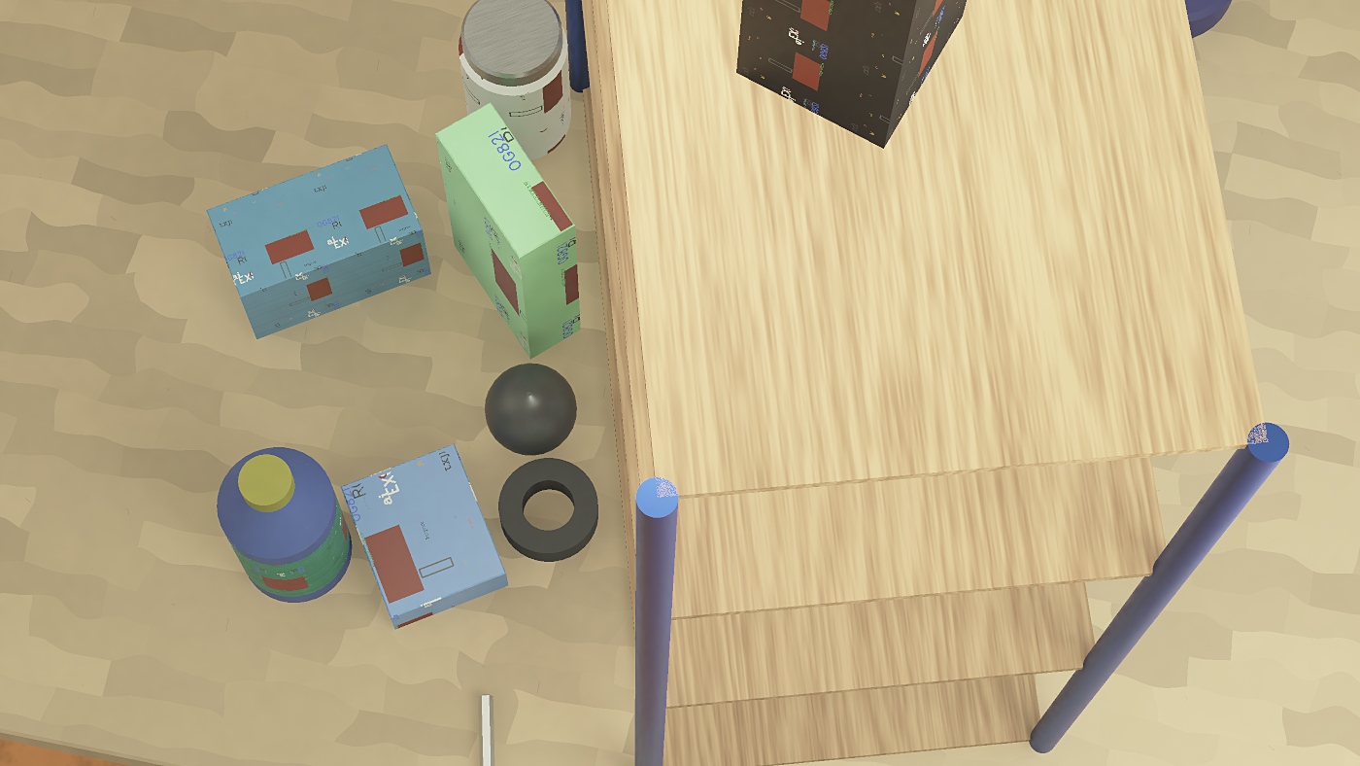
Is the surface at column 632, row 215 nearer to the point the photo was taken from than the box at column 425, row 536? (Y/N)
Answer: Y
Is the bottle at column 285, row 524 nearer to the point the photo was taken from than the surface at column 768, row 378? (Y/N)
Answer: N
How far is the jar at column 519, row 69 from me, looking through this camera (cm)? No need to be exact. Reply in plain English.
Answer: Roughly 150cm.
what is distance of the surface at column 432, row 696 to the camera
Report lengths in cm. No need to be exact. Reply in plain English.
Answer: Somewhere near 149cm.
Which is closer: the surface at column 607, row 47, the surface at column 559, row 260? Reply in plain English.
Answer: It looks like the surface at column 607, row 47 is nearer.
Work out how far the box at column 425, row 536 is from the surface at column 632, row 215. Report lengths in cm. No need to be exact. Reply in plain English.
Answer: That's roughly 55cm.
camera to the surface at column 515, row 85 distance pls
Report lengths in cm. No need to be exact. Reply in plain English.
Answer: It's 151cm away.
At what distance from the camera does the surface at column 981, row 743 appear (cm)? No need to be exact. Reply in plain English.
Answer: Roughly 148cm.
